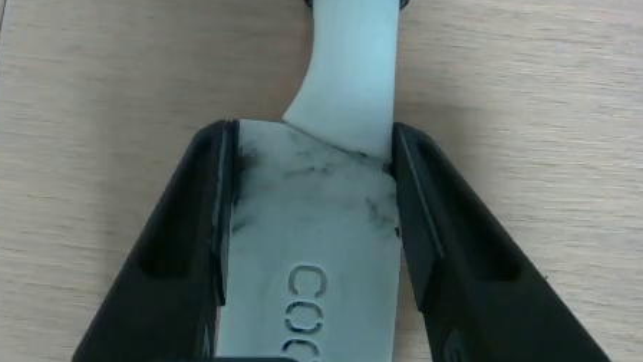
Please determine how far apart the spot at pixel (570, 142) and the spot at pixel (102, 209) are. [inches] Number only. 5.8
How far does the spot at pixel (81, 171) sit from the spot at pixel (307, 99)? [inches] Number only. 2.9
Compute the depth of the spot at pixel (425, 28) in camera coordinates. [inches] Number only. 6.0
